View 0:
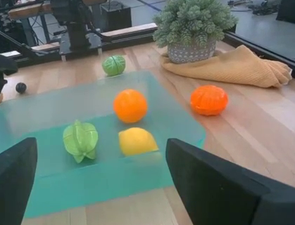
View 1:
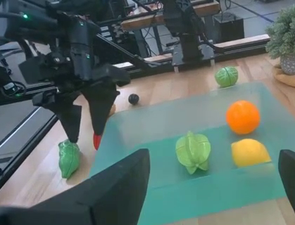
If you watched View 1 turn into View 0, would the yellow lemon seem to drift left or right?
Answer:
left
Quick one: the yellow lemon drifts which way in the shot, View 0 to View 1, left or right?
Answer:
right
